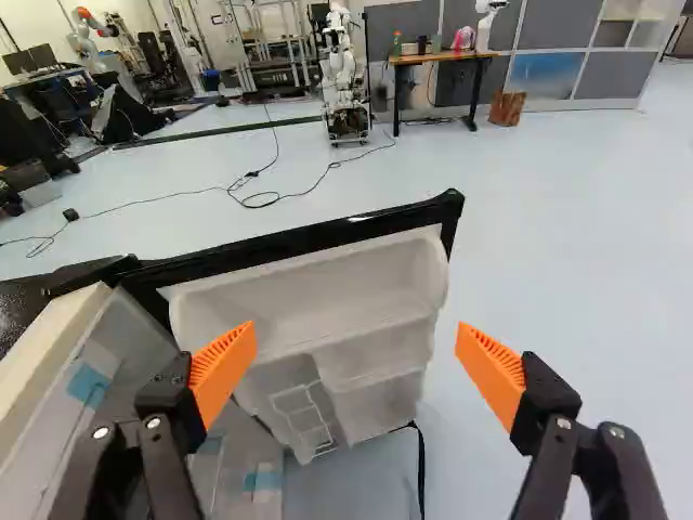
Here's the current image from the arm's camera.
The distance from the camera to the spot at pixel (239, 91) is 5.3 meters.
Along the camera's viewing axis, the spot at pixel (546, 152) is 2.3 meters out.
Taking the spot at pixel (623, 313) as the reference, the spot at pixel (79, 237) is farther away by 0.9 meters.
Comparing how far the spot at pixel (290, 62) and the spot at pixel (127, 212) are from the camera, the farther is the spot at pixel (290, 62).
